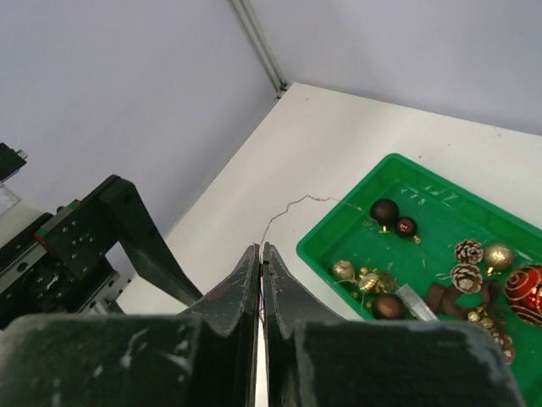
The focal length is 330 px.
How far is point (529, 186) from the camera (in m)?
0.516
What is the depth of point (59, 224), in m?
0.194
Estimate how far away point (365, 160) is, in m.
0.667
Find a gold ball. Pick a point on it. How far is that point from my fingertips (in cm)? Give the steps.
Where the fingertips would meet: at (262, 251), depth ≈ 14.9 cm
Gold ball: at (500, 258), depth ≈ 45.3 cm
Ahead = object depth − fingertip depth = 45.3 − 14.9 = 30.4 cm
Right of the fingertips ≈ 32.0 cm
Down from the fingertips ≈ 5.1 cm
Total distance = √(ahead² + right² + down²) = √(30.4² + 32.0² + 5.1²) = 44.4 cm
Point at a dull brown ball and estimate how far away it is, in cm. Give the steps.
Location: (388, 307)
Edges: (372, 306), (404, 306)
Size in the image = 404 − 372 = 32 px
Actual size ≈ 4.4 cm
Depth = focal length × actual size ÷ size in the image = 330 × 4.4 ÷ 32 = 45.4 cm
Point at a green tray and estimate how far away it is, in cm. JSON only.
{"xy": [450, 215], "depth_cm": 53.9}
